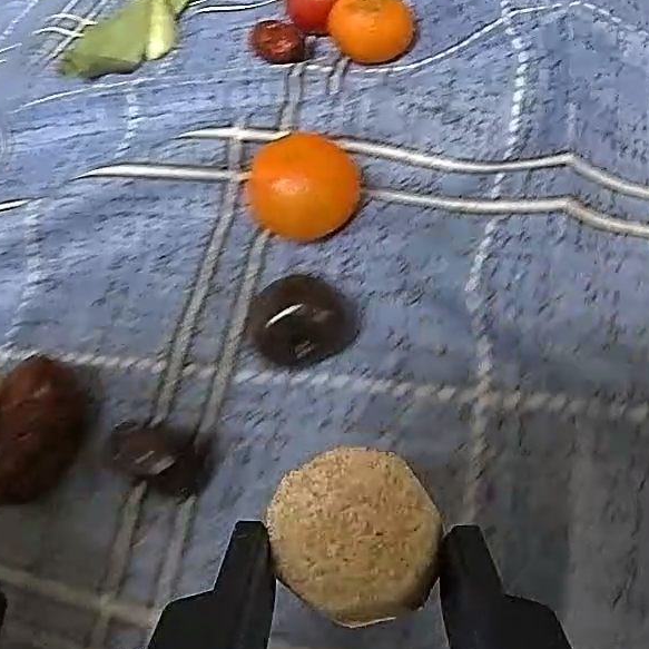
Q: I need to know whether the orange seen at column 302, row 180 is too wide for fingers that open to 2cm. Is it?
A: Yes.
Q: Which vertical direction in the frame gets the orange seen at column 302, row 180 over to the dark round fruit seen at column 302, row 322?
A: Down.
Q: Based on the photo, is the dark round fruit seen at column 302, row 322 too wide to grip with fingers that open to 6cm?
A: No.
